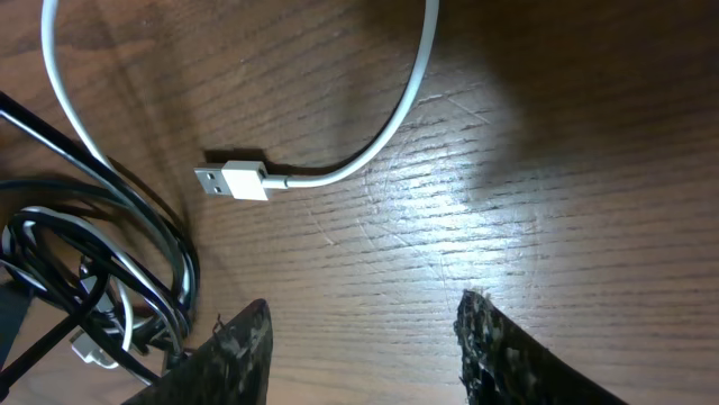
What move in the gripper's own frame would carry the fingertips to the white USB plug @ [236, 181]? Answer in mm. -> It's 42 mm left, 25 mm up and 46 mm forward.
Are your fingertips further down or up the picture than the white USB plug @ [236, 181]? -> In the picture, the fingertips appear further down.
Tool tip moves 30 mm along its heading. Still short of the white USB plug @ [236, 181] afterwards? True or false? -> True.
